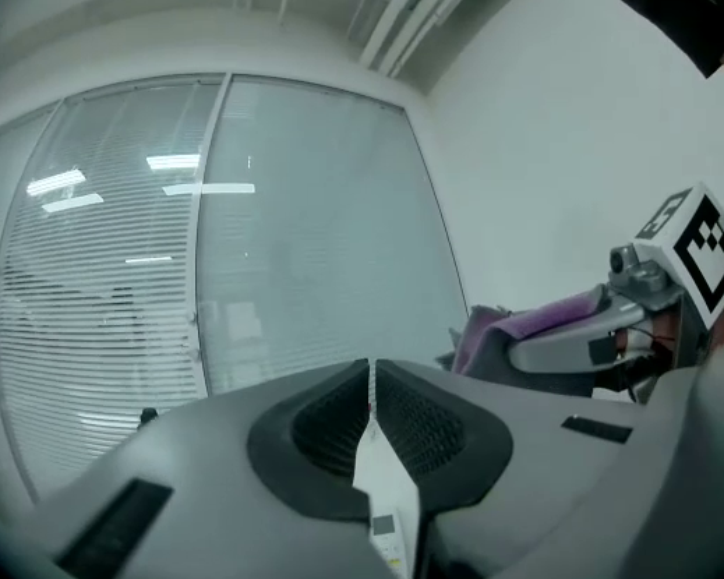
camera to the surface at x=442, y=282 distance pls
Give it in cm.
The camera is 97.3 cm from the surface at x=442, y=282.
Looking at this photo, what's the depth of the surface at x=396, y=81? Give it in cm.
Close to 112.2 cm.
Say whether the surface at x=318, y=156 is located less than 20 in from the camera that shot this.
no
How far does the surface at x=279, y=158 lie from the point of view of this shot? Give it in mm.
750 mm from the camera.
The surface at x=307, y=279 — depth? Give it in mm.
729 mm from the camera.
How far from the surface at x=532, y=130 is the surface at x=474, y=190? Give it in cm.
Roughly 43.6 cm in a straight line.
